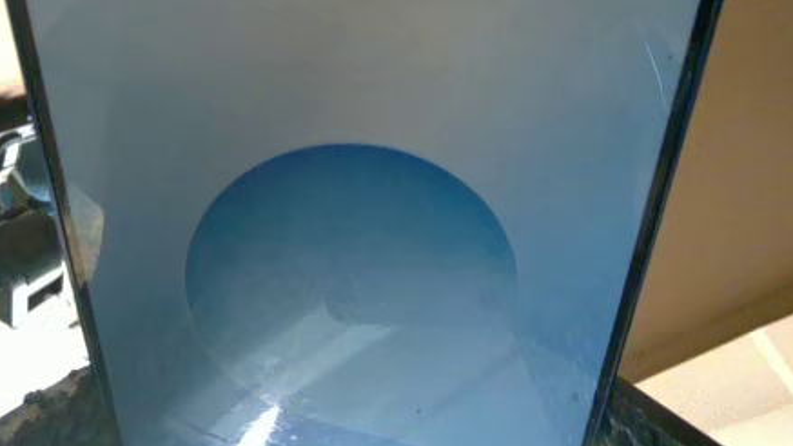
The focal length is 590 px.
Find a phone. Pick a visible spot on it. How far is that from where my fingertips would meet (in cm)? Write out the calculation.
Where the fingertips would meet: at (356, 404), depth ≈ 9.5 cm
Phone: at (363, 66), depth ≈ 6.5 cm
Ahead = object depth - fingertip depth = 6.5 - 9.5 = -3.0 cm
Right of the fingertips ≈ 0.1 cm
Down from the fingertips ≈ -4.8 cm
Straight-line distance = sqrt(ahead^2 + right^2 + down^2) = sqrt((-3.0)^2 + 0.1^2 + (-4.8)^2) = 5.7 cm
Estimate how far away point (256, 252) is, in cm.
7.4
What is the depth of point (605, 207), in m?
0.07
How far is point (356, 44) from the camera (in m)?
0.06
